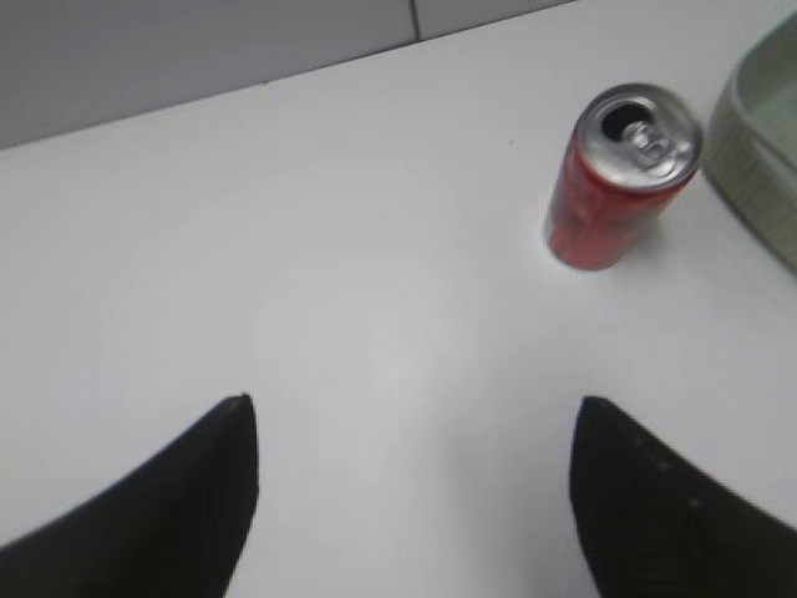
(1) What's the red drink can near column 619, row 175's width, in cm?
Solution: 5.4 cm
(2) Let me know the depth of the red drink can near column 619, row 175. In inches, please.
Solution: 10.6 in
